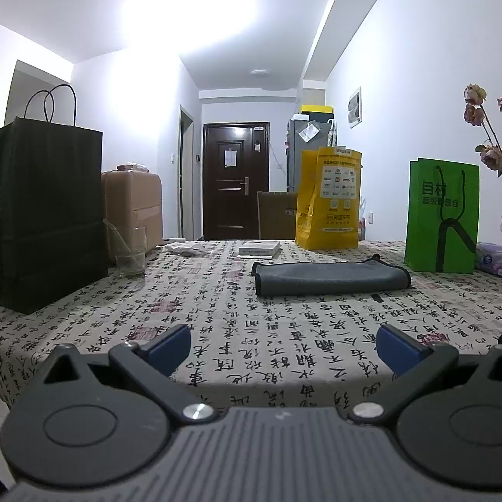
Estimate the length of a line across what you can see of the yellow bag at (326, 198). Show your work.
Real size: about 19.1 cm
Edge pixels: (297, 197), (358, 200)
Size in pixels = sqrt((358 - 297)^2 + (200 - 197)^2) = 61 px
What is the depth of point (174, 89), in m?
3.036
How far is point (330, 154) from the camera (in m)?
0.790
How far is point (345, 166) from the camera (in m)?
0.807
